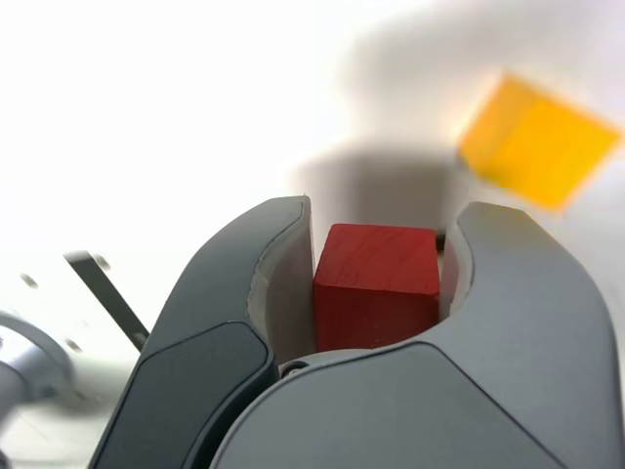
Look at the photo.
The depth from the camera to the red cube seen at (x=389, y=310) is 11.6 centimetres.
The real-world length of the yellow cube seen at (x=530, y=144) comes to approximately 5.2 centimetres.
